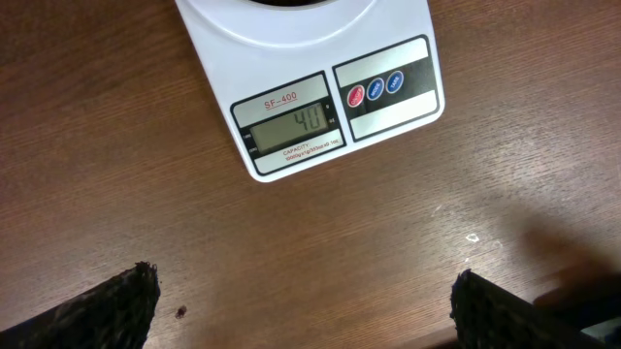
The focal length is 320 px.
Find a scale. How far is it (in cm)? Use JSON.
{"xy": [322, 67], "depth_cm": 21.0}
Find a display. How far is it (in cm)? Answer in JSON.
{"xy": [303, 122], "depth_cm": 22.1}
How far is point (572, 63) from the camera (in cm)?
25.0
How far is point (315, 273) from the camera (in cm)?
27.2
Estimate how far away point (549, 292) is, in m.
0.300
